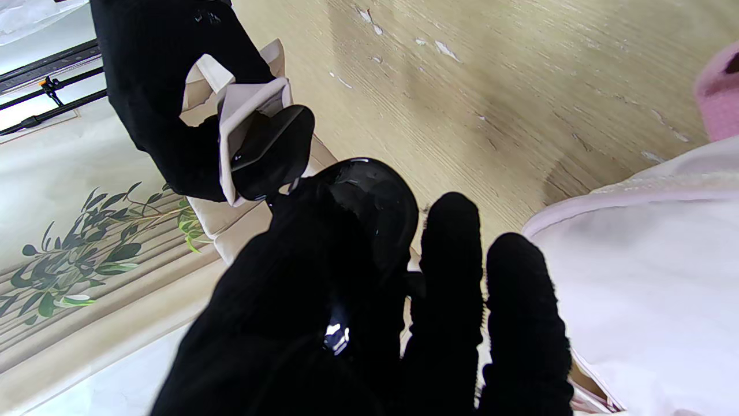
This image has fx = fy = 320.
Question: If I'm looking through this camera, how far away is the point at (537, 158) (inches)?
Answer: roughly 10.2 inches

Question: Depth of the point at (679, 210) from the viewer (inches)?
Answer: roughly 4.7 inches

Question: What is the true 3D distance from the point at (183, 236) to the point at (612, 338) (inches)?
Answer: roughly 24.3 inches

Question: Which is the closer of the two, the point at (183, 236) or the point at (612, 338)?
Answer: the point at (612, 338)

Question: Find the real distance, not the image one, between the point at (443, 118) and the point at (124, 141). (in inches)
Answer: roughly 29.2 inches

